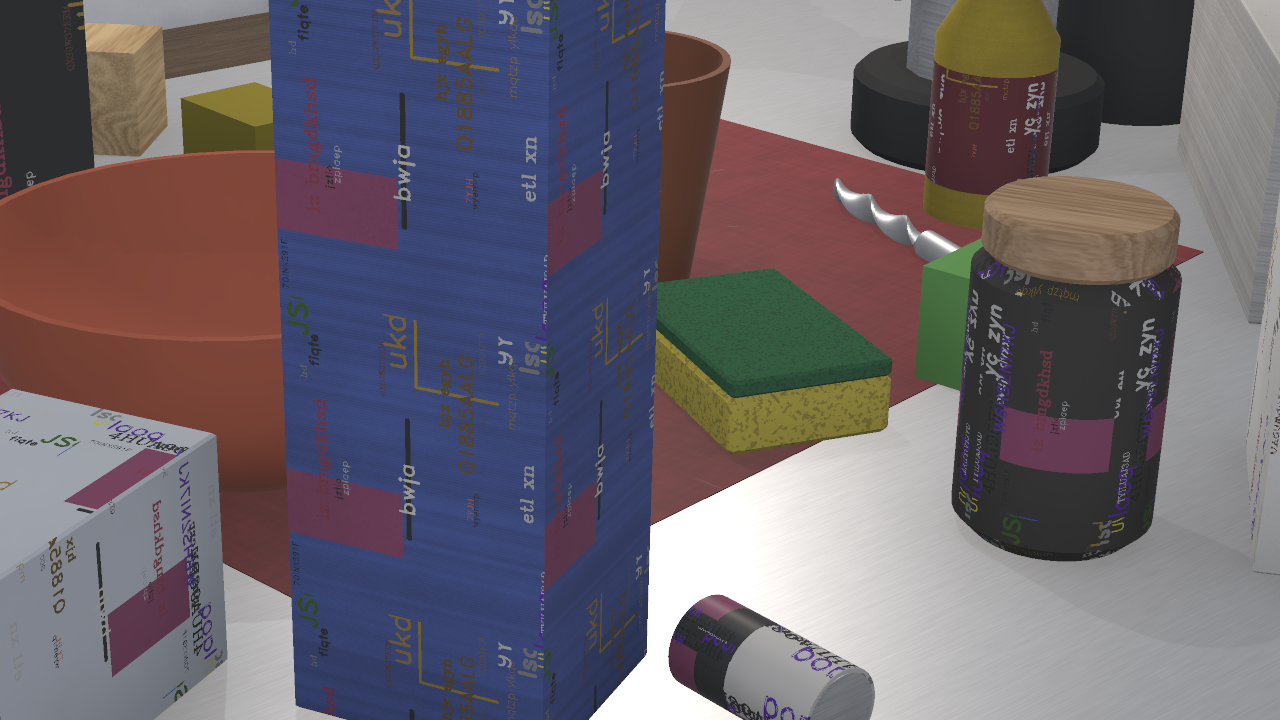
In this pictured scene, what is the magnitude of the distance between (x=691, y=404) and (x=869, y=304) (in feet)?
0.433

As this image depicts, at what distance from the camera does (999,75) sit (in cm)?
93.6

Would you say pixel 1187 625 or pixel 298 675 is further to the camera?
pixel 1187 625

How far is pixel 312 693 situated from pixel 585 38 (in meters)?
0.190

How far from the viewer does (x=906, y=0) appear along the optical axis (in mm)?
1319

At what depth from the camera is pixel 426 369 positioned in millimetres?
550

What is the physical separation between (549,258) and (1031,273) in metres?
0.187

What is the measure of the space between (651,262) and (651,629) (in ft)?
0.388

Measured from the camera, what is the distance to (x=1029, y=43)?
93.5 centimetres

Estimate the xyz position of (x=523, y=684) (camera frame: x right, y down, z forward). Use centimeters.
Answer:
(-2.9, 8.0, 57.1)

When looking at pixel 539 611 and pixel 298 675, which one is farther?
pixel 298 675

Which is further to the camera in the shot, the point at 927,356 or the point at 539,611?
the point at 927,356

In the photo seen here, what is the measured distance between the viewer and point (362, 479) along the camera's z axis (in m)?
0.569

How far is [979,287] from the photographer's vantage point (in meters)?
0.674

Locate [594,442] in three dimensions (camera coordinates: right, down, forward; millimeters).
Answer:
(-11, 20, 571)

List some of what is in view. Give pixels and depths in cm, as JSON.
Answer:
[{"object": "jar", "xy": [1066, 366], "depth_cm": 66.1}, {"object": "sponge", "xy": [766, 363], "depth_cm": 75.6}]

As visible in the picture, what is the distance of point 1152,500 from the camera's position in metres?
0.696

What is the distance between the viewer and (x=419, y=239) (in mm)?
538
